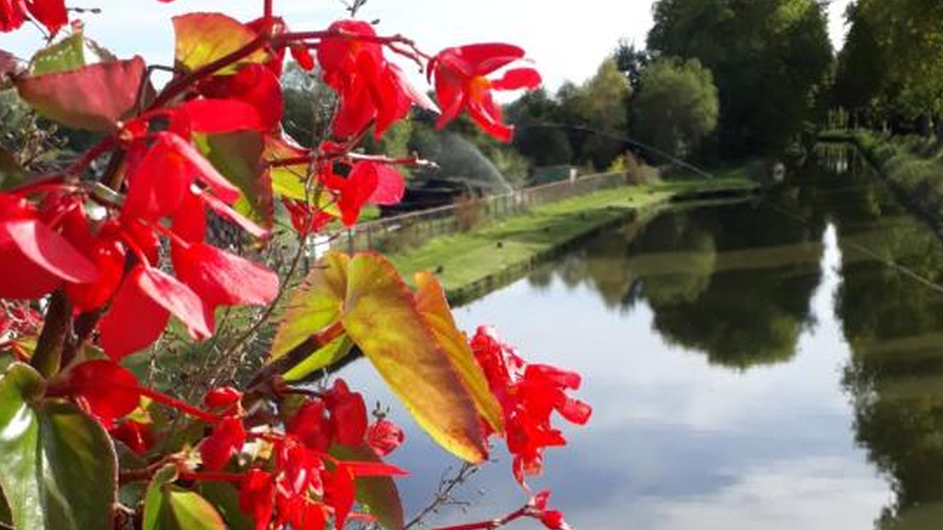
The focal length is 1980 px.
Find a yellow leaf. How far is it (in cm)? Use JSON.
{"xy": [408, 351], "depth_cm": 69.8}
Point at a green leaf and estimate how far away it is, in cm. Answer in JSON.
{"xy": [53, 485], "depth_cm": 69.2}
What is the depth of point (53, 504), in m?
0.69
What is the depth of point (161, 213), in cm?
68.7
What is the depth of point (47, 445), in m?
0.69
